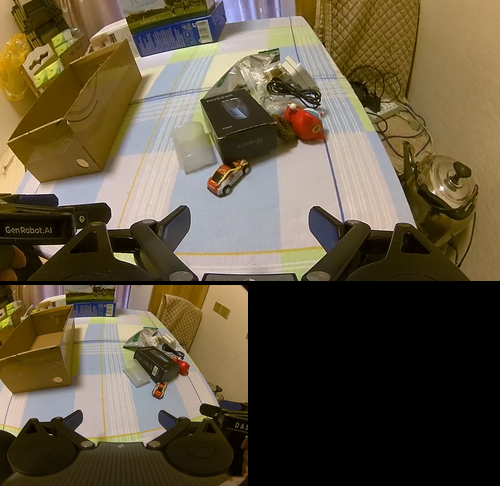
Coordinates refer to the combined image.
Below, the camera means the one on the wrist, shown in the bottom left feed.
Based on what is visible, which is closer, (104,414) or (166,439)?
(166,439)

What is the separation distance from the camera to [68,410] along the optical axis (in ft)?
0.808

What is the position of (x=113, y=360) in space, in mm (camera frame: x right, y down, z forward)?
(-26, -74, 373)

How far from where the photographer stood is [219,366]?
25.22 inches

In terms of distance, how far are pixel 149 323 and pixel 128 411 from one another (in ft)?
1.841

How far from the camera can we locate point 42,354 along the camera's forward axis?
7.40 inches

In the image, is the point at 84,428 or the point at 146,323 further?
the point at 146,323

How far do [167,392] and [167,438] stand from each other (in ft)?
0.888

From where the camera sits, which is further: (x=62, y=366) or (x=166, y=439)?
(x=62, y=366)

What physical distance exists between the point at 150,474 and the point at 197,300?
45.73 inches

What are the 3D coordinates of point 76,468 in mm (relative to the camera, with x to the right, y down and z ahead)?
(-21, 40, 39)

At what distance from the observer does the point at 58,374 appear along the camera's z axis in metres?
0.244

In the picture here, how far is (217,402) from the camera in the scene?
1.008ft

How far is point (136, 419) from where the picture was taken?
255 millimetres

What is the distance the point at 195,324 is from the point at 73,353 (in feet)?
3.340

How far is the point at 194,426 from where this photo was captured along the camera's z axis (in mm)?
75

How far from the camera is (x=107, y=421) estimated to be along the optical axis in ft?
0.803
